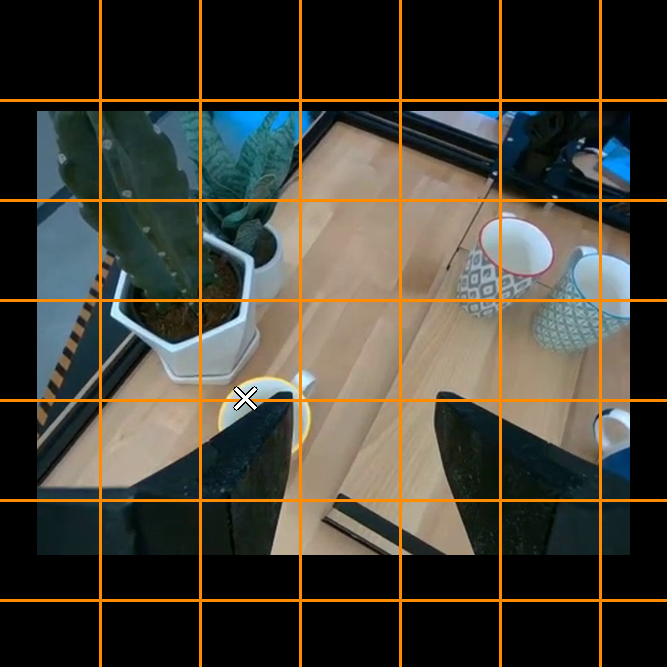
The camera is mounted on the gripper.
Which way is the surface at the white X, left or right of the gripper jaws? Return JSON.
{"estimate": "left"}
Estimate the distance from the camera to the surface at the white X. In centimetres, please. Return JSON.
{"estimate_cm": 39.6}
